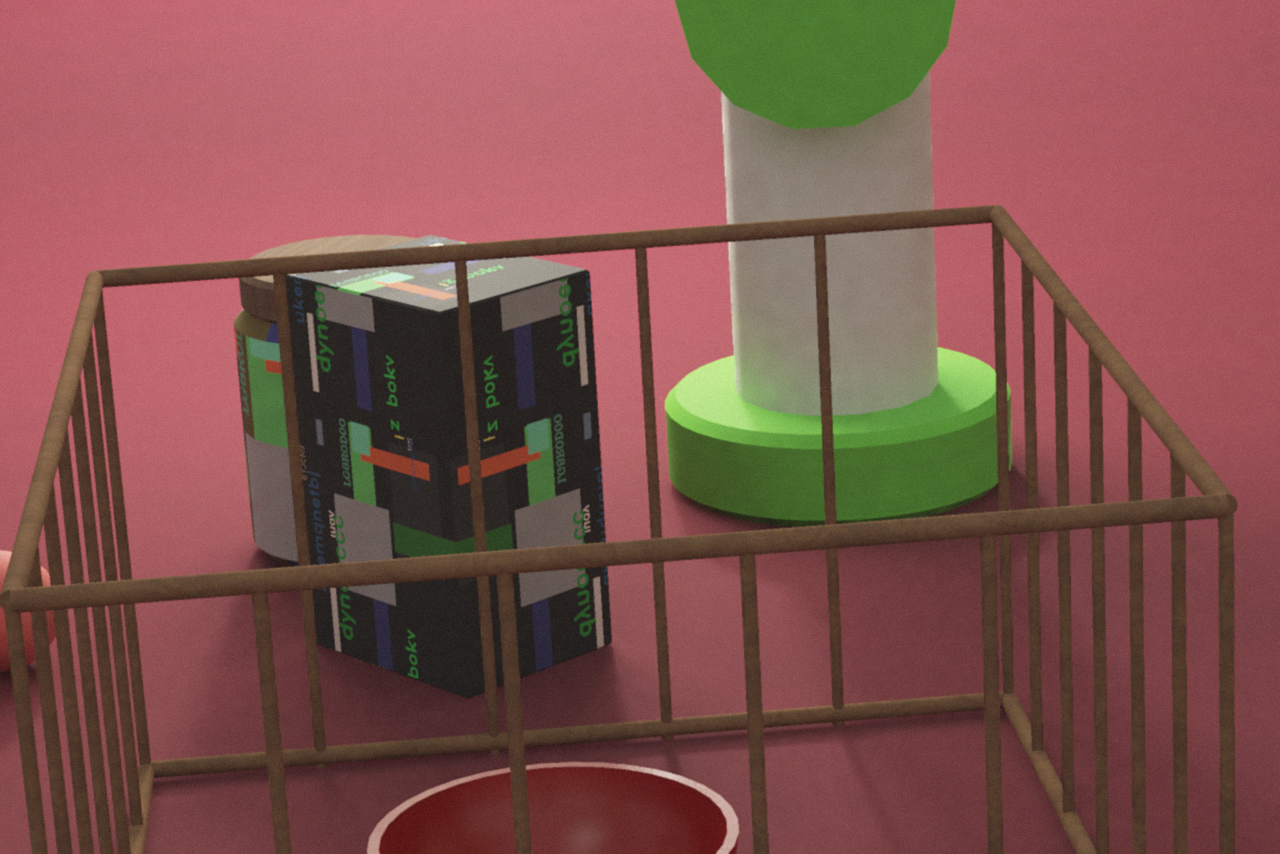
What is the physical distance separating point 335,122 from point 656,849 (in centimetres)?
106.3

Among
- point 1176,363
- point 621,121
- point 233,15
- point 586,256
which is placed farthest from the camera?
point 233,15

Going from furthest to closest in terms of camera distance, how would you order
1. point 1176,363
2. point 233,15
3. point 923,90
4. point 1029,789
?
point 233,15 > point 1176,363 > point 923,90 > point 1029,789

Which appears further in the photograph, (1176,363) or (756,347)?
(1176,363)

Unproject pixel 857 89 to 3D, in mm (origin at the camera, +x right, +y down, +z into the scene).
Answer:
(75, -117, 1204)

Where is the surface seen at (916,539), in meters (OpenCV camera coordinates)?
(0.060, 0.025, 0.756)

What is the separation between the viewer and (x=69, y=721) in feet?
2.789

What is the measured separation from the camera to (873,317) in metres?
1.248

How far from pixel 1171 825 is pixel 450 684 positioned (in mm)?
247

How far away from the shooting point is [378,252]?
1.011 metres

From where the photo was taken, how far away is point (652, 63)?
6.796ft

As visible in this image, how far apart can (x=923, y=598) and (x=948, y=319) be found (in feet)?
1.139

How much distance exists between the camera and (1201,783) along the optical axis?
101.0 centimetres

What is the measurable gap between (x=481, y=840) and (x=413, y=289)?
0.211m

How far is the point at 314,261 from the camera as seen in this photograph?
1.009 meters

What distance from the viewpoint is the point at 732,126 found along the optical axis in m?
1.247

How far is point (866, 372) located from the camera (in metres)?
1.253

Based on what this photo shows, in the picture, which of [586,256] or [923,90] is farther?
[586,256]

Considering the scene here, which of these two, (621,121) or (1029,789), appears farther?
(621,121)

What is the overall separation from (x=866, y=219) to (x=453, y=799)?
0.696ft

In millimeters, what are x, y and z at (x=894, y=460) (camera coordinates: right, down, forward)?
(91, 12, 1235)

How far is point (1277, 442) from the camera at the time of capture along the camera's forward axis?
1.311 m

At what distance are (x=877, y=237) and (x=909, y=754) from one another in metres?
0.258
